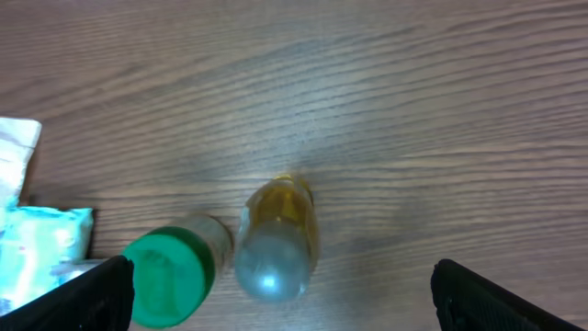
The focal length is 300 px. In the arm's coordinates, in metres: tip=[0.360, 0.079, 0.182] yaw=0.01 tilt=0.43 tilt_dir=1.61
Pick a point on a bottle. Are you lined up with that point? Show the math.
Bottle: pixel (277, 256)
Going straight down, the gripper lands at: (291, 248)
Offset right in the image ≈ -0.006 m
Offset up in the image ≈ -0.002 m
Image right, in the arm's axes = (cos(yaw), sin(yaw)) = (cos(0.01), sin(0.01)) = (1.000, 0.010)
Image up, in the arm's axes = (-sin(yaw), cos(yaw)) = (-0.010, 1.000)
Move = offset right · image right + offset up · image up = -0.006 · (1.000, 0.010) + (-0.002) · (-0.010, 1.000) = (-0.006, -0.002) m
Goal = tip + move = (0.360, 0.079) + (-0.006, -0.002) = (0.354, 0.077) m
Length of the move = √((-0.006)² + (-0.002)²) = 0.006 m
Lined up (within 0.02 m)? 0.006 < 0.02, so yes
